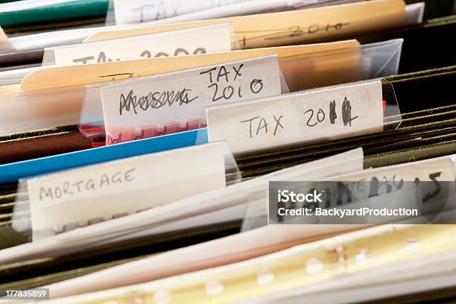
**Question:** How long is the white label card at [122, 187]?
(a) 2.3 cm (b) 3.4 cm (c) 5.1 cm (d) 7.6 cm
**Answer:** (c) 5.1 cm

